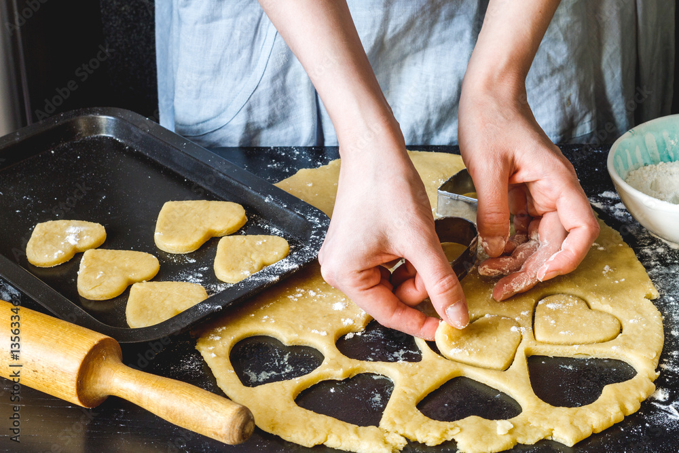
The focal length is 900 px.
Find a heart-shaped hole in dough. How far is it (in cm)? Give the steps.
Location: (574, 378)
Endpoints: (530, 381), (635, 374)
Size in pixels = sqrt((635 - 530)**2 + (381 - 374)**2) = 105 px
Real size ~ 5.8 cm
Depth = focal length * real size / size in pixels = 900 * 5.8 / 105 = 49.7 cm
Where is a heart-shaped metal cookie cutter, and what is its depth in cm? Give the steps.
Location: (458, 219)
Endpoints: (455, 174), (462, 277)
Size in pixels = sqrt((462 - 455)**2 + (277 - 174)**2) = 103 px
Real size ~ 6.6 cm
Depth = focal length * real size / size in pixels = 900 * 6.6 / 103 = 57.7 cm
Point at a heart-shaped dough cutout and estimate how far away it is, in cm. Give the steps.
Location: (195, 223)
Endpoints: (154, 234), (244, 211)
Size in pixels = sqrt((244 - 154)**2 + (234 - 211)**2) = 93 px
Real size ~ 6.1 cm
Depth = focal length * real size / size in pixels = 900 * 6.1 / 93 = 59.0 cm
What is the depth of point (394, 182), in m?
0.479
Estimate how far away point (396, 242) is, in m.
0.476
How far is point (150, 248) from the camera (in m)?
0.589
